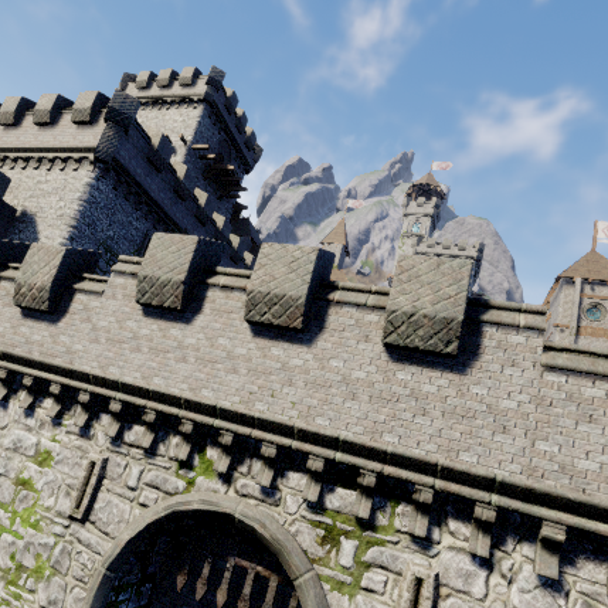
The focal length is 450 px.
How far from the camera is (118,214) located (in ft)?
83.0

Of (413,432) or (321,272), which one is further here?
(321,272)

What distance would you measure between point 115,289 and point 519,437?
9.62m

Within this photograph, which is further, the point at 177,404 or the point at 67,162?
the point at 67,162

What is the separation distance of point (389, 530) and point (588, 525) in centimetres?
310

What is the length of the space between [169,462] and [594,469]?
8007 mm

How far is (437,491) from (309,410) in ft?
8.85

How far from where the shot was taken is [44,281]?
11561 mm

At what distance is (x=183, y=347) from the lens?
10242 millimetres

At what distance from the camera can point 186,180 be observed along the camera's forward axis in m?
29.5

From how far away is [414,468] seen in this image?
8135 millimetres

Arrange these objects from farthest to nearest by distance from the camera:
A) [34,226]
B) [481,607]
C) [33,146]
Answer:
[33,146] > [34,226] > [481,607]

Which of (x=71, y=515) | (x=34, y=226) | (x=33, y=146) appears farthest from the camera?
(x=33, y=146)

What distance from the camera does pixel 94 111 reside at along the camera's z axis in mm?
24502

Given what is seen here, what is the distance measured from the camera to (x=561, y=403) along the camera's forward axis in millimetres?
7952

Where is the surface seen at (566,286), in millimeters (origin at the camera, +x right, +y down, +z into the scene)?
(26684, -1545, 49163)

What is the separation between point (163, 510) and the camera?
9.12 meters

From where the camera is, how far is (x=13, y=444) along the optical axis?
11044 mm

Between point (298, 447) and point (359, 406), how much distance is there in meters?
1.44

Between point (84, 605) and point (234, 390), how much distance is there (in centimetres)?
544

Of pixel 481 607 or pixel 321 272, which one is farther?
pixel 321 272

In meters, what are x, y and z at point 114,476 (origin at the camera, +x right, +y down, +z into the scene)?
(-4.41, 4.02, 9.95)

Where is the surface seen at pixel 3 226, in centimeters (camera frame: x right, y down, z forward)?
(-1613, -414, 2335)
